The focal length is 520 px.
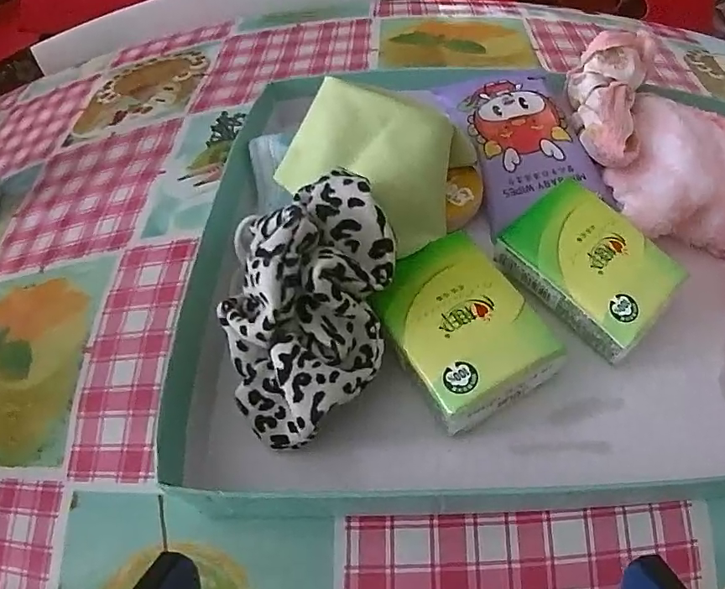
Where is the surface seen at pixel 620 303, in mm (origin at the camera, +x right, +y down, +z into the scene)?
(91, 0, 168)

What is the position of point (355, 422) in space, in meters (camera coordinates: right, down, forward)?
(-0.003, 0.045, 0.179)

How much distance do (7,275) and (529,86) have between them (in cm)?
31.5

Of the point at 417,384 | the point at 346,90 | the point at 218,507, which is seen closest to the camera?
the point at 218,507

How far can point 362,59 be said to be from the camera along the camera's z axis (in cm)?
35.3

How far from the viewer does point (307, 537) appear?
6.21 inches

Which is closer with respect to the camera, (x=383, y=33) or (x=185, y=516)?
(x=185, y=516)

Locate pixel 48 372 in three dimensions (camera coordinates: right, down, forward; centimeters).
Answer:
(-15.5, 3.0, 21.8)

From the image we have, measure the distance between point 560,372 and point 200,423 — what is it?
13.6 cm

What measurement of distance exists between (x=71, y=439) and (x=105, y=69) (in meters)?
0.385

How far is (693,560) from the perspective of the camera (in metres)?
0.132

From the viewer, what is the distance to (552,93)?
233 mm

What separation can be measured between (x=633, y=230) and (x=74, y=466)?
0.249 meters

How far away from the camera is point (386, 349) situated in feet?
0.639

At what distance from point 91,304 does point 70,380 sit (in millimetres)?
42

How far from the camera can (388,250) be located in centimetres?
16.9

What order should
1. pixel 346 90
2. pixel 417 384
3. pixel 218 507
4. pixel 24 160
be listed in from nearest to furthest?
pixel 218 507, pixel 417 384, pixel 346 90, pixel 24 160

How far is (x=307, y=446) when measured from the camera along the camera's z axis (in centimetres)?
17.6

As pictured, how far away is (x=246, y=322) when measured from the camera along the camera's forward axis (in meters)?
0.166

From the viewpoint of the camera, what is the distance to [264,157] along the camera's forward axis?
9.84 inches

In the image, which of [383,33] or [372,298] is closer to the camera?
[372,298]

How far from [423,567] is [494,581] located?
0.078 ft

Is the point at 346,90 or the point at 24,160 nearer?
the point at 346,90
